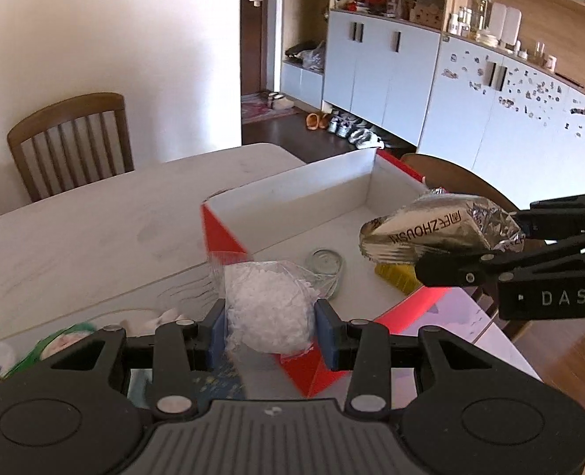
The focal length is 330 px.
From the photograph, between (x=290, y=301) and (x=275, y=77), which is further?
(x=275, y=77)

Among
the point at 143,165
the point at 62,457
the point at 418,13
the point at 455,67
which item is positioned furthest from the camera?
the point at 418,13

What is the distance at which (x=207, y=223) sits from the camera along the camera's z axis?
345mm

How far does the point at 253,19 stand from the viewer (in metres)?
2.58

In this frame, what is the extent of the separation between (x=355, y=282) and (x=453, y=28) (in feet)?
6.16

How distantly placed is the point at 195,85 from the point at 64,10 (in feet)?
2.07

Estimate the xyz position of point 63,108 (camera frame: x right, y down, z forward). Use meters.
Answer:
(-0.769, -0.434, 0.862)

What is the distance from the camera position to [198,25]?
41.12 inches

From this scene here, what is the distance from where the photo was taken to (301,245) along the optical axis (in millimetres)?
462

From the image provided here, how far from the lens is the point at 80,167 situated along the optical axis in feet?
3.37

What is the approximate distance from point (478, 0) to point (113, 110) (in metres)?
2.10

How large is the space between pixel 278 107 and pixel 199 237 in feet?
8.71

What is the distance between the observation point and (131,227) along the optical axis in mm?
472

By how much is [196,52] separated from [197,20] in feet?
0.44

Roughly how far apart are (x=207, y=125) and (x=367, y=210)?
3.454 ft

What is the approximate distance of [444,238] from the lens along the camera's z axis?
6.53 inches

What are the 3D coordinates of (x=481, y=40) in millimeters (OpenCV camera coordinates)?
(1104, -1105, 1414)

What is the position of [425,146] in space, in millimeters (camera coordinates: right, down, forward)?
(884, -590, 2001)

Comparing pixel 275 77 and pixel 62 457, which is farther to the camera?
pixel 275 77

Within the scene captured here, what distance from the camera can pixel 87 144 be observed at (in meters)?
1.01

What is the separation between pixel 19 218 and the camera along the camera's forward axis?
457 mm

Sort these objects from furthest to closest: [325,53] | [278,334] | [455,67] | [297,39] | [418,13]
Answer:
1. [297,39]
2. [325,53]
3. [418,13]
4. [455,67]
5. [278,334]

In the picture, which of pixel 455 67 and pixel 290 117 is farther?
pixel 290 117
